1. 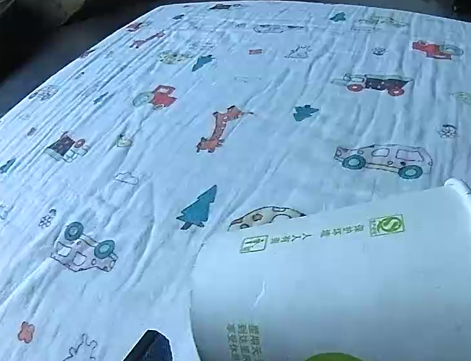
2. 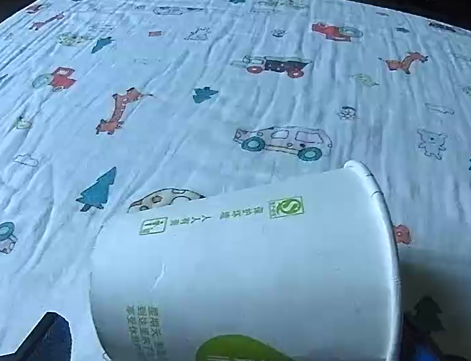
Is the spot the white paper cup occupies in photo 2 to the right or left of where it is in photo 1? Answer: left
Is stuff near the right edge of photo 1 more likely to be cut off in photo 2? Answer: no
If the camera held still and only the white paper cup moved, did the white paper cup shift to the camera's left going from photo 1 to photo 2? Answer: yes
